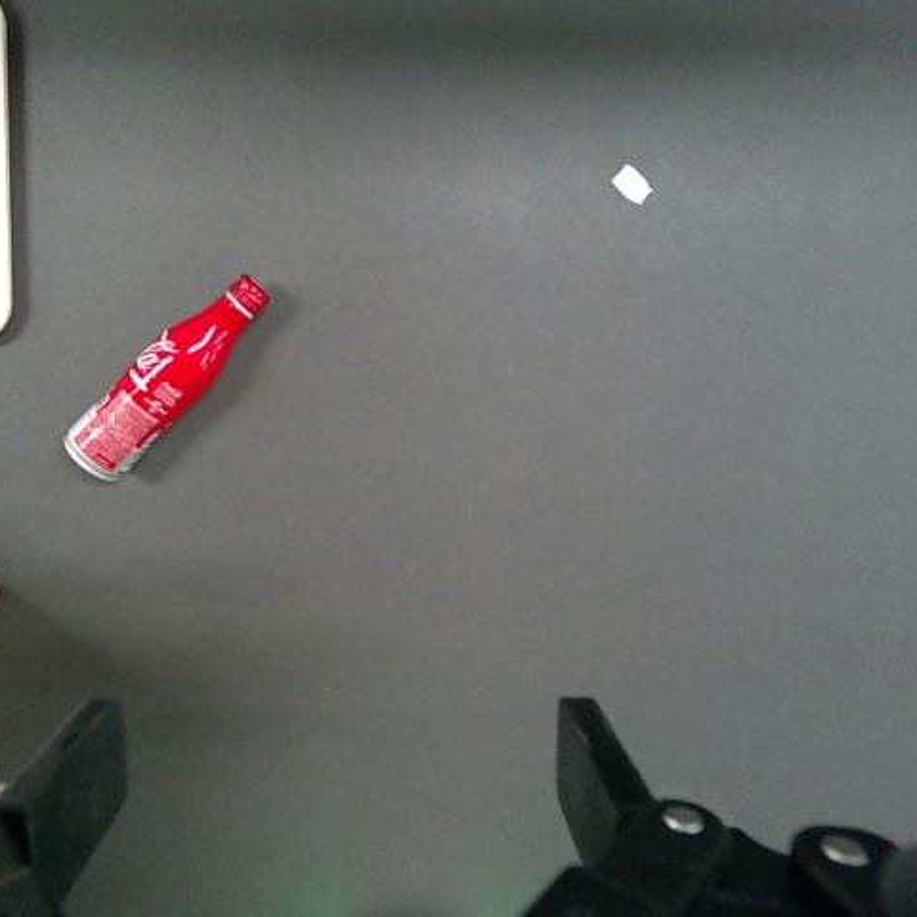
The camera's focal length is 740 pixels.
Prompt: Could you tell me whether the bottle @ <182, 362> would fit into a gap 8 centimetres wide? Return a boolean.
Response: True

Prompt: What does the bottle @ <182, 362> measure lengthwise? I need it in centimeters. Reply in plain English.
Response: 18.9 centimetres end to end.

